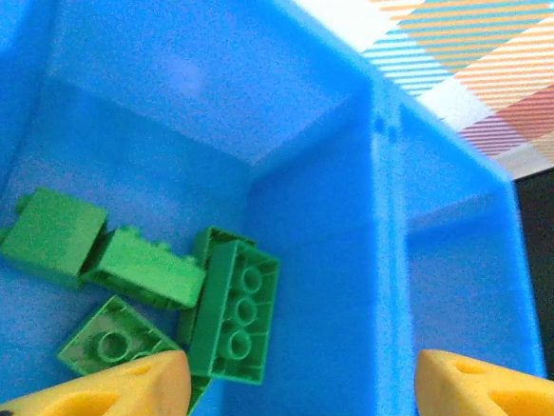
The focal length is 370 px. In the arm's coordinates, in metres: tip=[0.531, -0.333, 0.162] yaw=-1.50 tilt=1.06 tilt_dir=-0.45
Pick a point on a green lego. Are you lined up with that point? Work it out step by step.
Green lego: pixel (58, 227)
Going straight down, the gripper lands at: (126, 379)
Offset right in the image: about -0.047 m
Offset up in the image: about 0.057 m
Image right, in the arm's axes = (cos(yaw), sin(yaw)) = (cos(-1.50), sin(-1.50)) = (0.071, -0.997)
Image up, in the arm's axes = (-sin(yaw), cos(yaw)) = (0.997, 0.071)
Move = offset right * image right + offset up * image up = -0.047 * (0.071, -0.997) + 0.057 * (0.997, 0.071) = (0.053, 0.051) m
New position = tip + move = (0.531, -0.333) + (0.053, 0.051) = (0.584, -0.282) m
Length of the move = sqrt(0.053^2 + 0.051^2) = 0.074 m
Lined up (within 0.02 m)? 0.074 >= 0.02, so no
